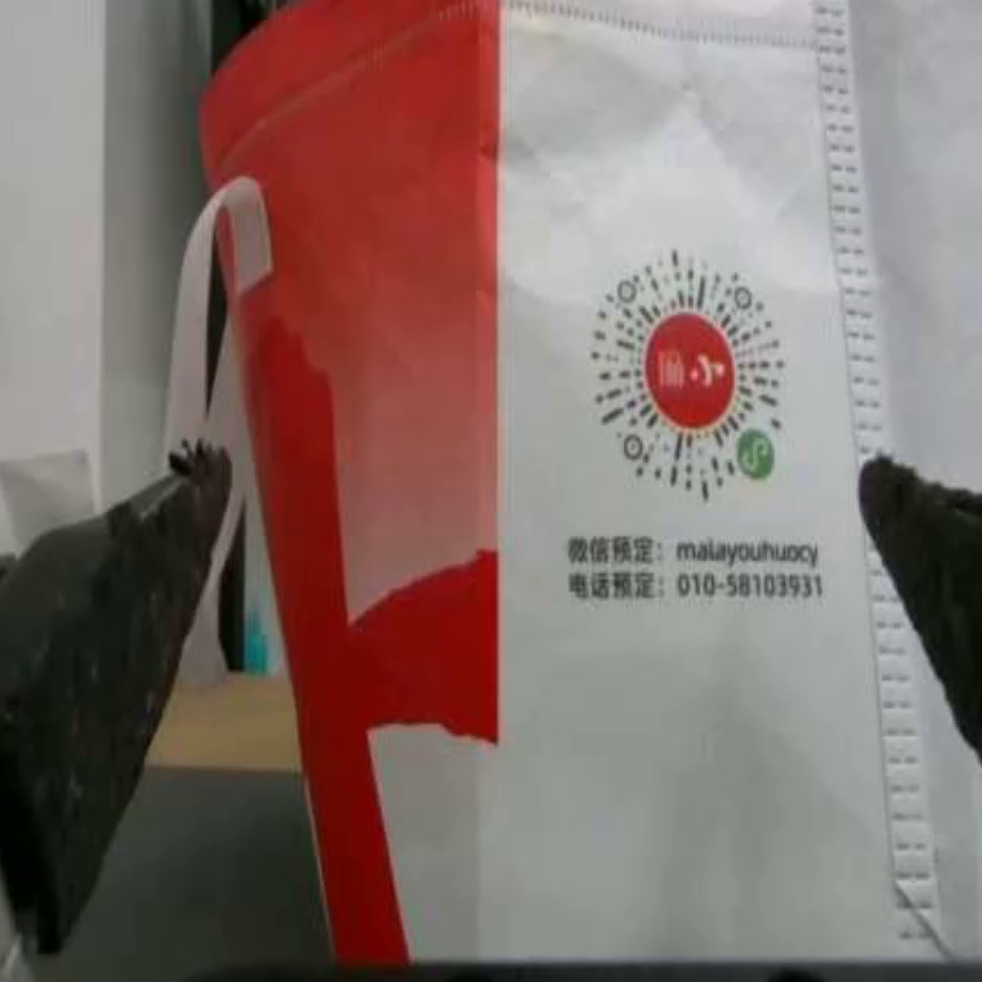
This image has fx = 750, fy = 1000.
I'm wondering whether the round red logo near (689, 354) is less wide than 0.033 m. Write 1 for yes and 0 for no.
1
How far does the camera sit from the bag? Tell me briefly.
About 0.188 m from the camera.
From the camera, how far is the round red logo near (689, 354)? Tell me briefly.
Approximately 0.182 m.
